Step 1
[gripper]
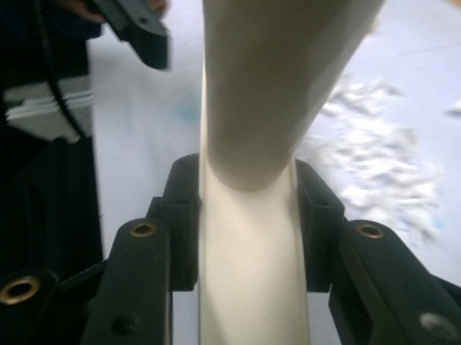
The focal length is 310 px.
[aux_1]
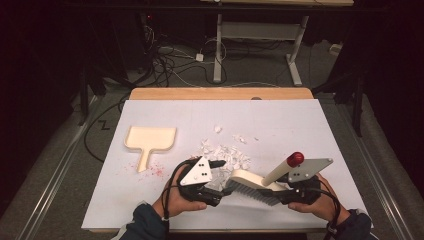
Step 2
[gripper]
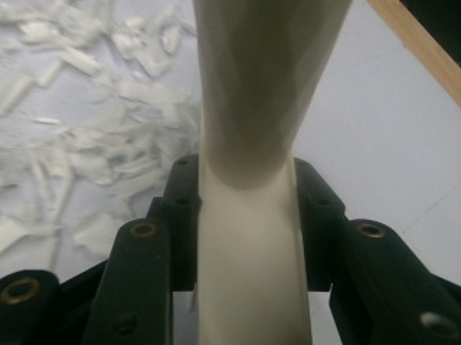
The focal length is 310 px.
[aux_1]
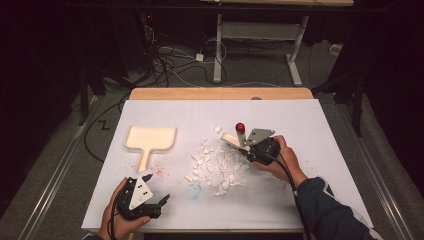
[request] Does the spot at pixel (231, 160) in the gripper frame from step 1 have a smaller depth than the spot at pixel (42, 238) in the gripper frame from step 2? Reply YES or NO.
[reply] YES.
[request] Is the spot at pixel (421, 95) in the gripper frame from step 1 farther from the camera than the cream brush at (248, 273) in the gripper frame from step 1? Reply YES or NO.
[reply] YES.
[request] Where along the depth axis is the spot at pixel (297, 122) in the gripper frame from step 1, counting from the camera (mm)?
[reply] About 75 mm.
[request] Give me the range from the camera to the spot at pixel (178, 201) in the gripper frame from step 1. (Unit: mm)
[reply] About 81 mm.
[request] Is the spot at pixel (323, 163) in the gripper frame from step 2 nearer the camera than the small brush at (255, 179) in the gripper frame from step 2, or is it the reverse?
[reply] The small brush at (255, 179) in the gripper frame from step 2.
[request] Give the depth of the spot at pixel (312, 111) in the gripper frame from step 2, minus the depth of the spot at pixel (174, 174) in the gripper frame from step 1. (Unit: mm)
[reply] 126 mm.
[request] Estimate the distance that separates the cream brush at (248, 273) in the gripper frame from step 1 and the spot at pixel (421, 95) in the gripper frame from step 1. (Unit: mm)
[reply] About 322 mm.
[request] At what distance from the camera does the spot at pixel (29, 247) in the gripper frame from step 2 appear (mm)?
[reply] About 127 mm.
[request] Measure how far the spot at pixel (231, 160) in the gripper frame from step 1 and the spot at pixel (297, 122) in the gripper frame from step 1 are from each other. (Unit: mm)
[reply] About 22 mm.
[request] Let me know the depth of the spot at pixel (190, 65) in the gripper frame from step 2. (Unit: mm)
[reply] About 200 mm.
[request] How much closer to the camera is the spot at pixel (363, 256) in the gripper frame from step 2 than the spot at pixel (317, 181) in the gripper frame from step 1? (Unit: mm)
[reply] 28 mm.
